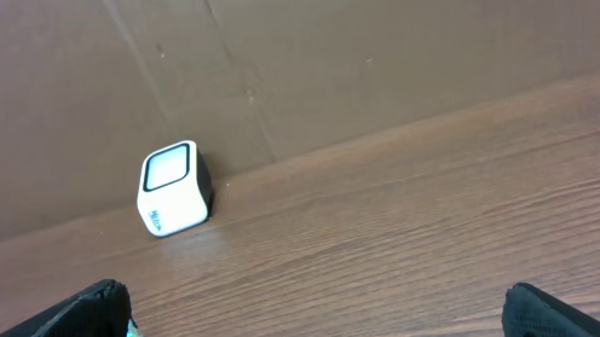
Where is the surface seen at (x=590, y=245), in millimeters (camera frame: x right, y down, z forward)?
(231, 62, 300)

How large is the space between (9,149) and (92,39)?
0.288 meters

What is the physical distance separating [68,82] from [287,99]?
358mm

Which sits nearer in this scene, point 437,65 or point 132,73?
point 437,65

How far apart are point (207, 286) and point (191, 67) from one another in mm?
343

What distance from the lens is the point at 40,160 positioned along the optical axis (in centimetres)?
72.8

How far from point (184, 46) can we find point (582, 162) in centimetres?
54.0

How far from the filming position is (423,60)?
56.5cm

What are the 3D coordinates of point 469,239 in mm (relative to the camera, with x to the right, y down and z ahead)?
(156, 65, 354)

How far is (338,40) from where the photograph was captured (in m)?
0.566

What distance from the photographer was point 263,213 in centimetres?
53.3

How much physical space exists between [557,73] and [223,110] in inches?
20.09

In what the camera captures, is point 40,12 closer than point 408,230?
No

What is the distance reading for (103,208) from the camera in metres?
0.763

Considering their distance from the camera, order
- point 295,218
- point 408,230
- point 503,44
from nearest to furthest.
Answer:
point 408,230, point 295,218, point 503,44

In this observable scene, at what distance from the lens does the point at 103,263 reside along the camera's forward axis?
568 mm

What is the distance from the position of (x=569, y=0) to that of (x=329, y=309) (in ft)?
1.685

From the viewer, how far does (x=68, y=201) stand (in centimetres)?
76.7

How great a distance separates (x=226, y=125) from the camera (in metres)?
0.651

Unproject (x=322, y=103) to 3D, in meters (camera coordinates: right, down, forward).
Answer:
(0.036, -0.103, 0.615)

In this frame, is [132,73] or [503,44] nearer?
[503,44]

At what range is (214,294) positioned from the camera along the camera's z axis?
16.49 inches

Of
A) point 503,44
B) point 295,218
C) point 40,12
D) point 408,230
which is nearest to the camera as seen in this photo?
point 408,230
